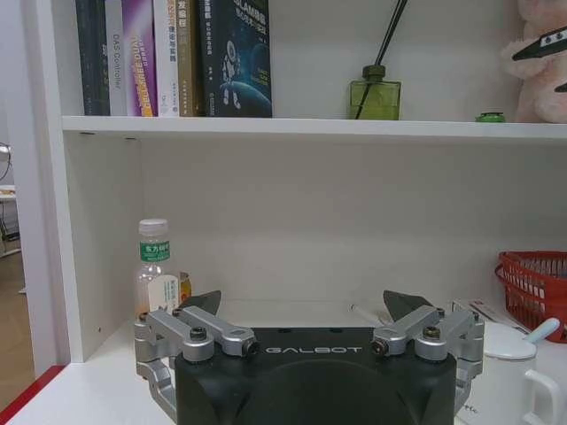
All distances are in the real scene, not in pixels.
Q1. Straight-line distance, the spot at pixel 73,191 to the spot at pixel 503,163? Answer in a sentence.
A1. I get 73.0 centimetres.

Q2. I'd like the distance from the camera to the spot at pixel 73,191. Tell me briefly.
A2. 45.1 centimetres or so.

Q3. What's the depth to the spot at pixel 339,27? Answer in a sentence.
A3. The depth is 61.8 centimetres.

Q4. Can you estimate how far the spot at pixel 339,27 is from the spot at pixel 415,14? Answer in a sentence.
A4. My estimate is 13.7 centimetres.

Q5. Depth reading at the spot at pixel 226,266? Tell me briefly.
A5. Roughly 69.7 centimetres.

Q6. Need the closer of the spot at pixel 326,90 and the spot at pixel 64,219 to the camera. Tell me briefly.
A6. Should be the spot at pixel 64,219.

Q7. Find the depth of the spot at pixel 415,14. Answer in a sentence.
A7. Its depth is about 61.5 centimetres.

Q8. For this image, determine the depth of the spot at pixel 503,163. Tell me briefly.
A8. Roughly 65.9 centimetres.

